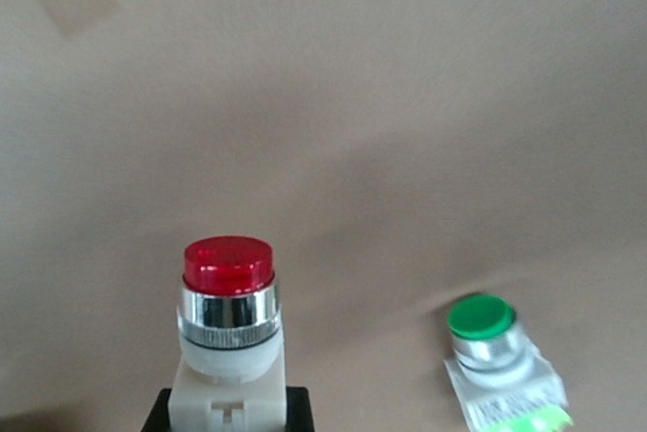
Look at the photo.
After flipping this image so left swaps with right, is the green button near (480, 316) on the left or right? left
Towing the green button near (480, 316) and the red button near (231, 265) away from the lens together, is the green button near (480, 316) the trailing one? no
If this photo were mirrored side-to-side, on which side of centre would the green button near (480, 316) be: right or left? left
